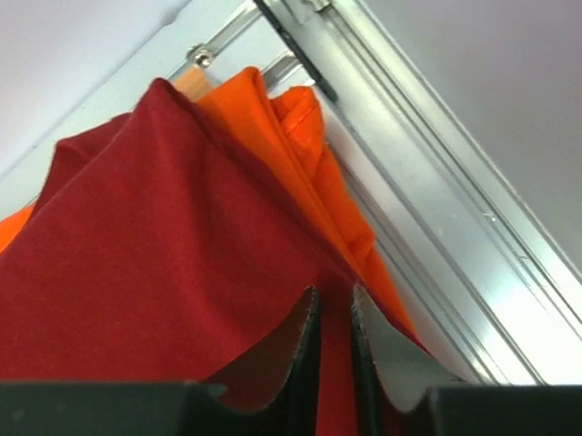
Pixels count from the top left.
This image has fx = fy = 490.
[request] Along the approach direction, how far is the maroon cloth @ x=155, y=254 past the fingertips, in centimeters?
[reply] About 2.5 cm along the axis.
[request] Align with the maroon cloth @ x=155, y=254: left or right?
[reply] Hmm, left.
